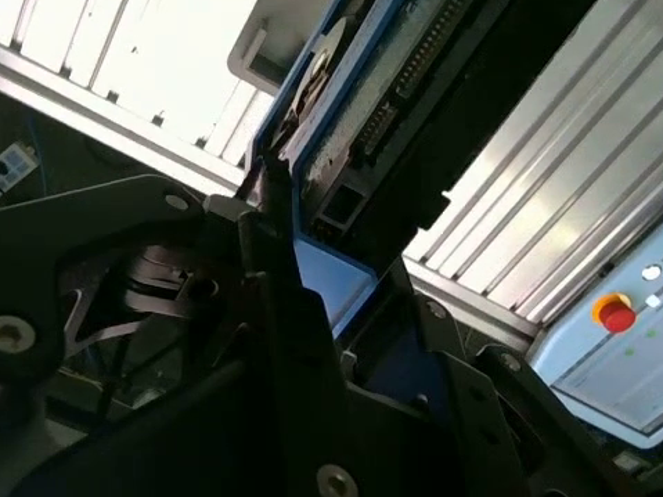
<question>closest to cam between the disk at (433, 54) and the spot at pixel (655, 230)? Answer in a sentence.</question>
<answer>The disk at (433, 54) and the spot at pixel (655, 230) differ in depth, and the closer of them is the disk at (433, 54).</answer>
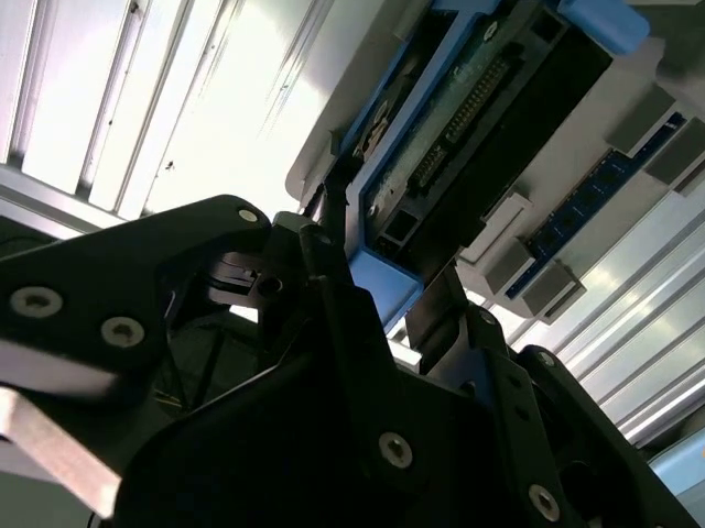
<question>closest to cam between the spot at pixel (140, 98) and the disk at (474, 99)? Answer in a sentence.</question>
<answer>The spot at pixel (140, 98) and the disk at (474, 99) differ in depth, and the closer of them is the disk at (474, 99).</answer>
